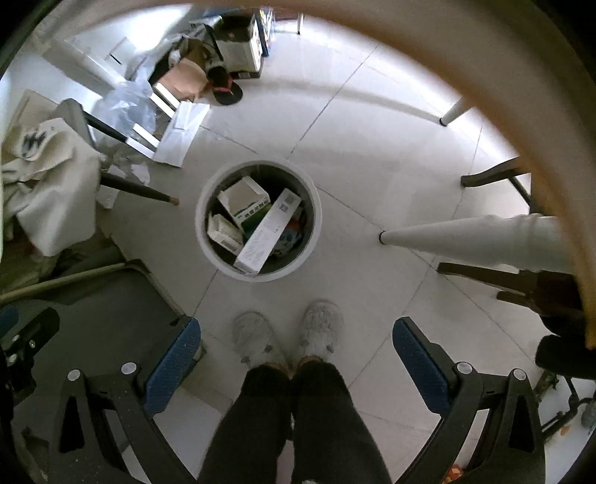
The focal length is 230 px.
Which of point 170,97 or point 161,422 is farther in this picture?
point 170,97

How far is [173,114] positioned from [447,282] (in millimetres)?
1215

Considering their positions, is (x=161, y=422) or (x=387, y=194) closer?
(x=161, y=422)

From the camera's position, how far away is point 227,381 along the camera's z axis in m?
0.70

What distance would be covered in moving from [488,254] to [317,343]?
567 mm

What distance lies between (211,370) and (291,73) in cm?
116.4

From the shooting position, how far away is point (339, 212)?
0.70 m

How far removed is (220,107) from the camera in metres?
0.71

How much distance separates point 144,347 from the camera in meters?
0.50

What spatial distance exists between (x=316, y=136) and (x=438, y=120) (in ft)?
1.76

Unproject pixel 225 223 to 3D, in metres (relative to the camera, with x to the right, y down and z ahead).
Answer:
(-0.155, -0.062, 0.487)

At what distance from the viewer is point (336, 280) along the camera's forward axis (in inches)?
27.50

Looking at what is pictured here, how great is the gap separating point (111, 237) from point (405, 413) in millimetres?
1399

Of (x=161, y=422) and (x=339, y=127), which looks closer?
(x=161, y=422)

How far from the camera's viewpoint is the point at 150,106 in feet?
1.86

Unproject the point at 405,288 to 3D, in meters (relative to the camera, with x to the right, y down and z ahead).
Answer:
(0.357, 0.119, 0.692)

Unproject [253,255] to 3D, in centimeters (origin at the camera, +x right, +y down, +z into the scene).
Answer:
(-7.9, 0.6, 41.5)

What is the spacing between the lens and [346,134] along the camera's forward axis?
2.319ft

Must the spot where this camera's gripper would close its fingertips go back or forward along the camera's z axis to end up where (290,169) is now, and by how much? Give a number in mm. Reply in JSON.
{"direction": "forward", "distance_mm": 311}

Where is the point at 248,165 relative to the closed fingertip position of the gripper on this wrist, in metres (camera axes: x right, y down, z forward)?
(-0.104, -0.219, 0.328)

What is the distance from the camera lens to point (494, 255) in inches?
8.17

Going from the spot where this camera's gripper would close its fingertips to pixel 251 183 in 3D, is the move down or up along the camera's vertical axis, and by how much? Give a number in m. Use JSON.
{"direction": "up", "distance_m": 0.185}

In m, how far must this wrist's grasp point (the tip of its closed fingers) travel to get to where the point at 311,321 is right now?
0.59

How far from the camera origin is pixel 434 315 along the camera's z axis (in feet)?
2.26

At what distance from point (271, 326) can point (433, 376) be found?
0.67m
